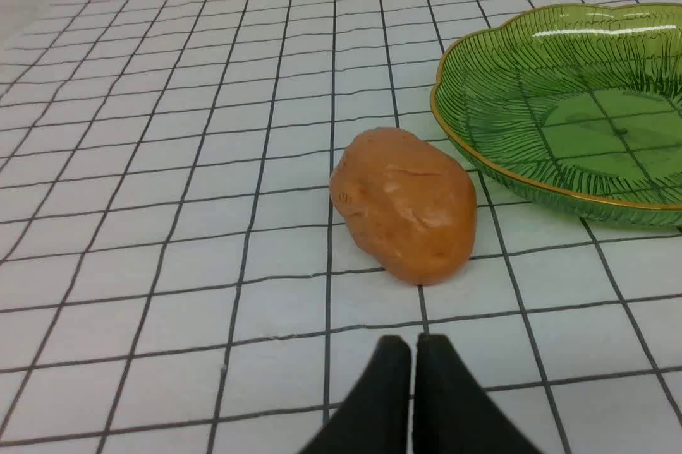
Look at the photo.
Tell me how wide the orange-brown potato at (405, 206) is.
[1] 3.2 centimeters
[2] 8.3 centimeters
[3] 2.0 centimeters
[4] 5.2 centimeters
[2] 8.3 centimeters

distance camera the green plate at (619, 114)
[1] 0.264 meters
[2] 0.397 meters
[2] 0.397 meters

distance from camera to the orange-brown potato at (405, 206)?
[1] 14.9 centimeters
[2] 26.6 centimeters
[2] 26.6 centimeters

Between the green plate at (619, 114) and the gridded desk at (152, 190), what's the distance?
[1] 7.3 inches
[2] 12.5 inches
[2] 12.5 inches

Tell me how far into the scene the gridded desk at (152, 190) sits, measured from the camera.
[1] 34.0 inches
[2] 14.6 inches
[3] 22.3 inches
[2] 14.6 inches

